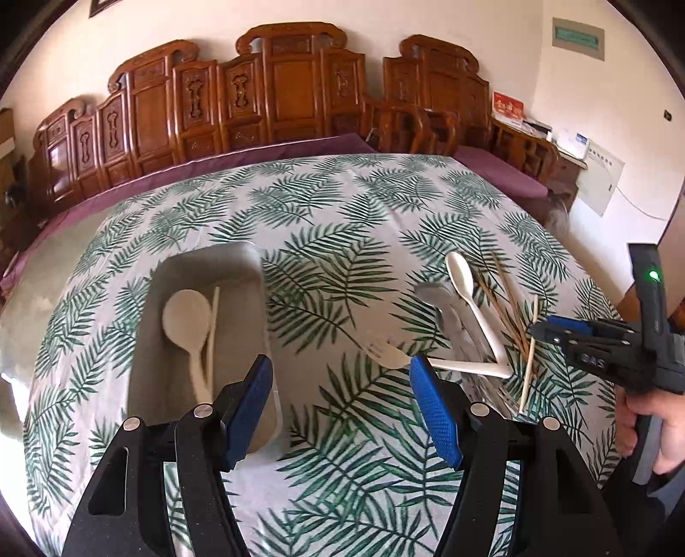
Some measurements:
the grey rectangular tray @ (147, 343)-to-cream rice spoon @ (188, 319) depth gap: 0.040 metres.
lens-to-carved wooden bench @ (273, 90) distance: 0.909 metres.
the palm-leaf tablecloth @ (342, 223) depth: 0.381 metres.
the surface at (294, 321) depth value: 0.259 metres.
range the cream rice spoon @ (188, 319) to the palm-leaf tablecloth @ (342, 223): 0.253 metres.
range to the surface at (481, 94): 1.069 metres.
the surface at (511, 238) distance from lens: 0.387 metres.
camera-to-surface at (301, 84) distance: 0.921 metres.
